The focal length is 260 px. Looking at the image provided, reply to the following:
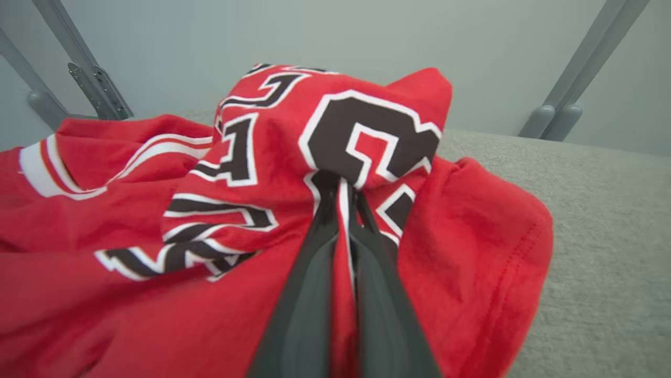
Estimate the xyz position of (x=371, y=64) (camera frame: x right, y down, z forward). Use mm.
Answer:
(61, -190, 416)

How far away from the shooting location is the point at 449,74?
42.9cm

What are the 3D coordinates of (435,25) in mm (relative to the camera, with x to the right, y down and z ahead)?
(147, -227, 368)

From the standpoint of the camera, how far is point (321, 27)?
1.217 feet

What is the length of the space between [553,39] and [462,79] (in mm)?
137

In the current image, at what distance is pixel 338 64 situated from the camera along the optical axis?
416mm

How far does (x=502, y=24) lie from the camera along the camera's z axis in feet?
1.20

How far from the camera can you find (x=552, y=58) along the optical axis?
1.284 feet

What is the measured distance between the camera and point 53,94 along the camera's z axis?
41.0cm

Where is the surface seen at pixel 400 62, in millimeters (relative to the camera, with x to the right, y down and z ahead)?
(106, -193, 413)

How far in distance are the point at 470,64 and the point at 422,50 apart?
8.8 centimetres

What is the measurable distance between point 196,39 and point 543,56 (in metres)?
0.55

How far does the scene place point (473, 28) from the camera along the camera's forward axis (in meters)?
0.37

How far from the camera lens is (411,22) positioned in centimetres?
36.4

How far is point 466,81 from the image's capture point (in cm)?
43.7
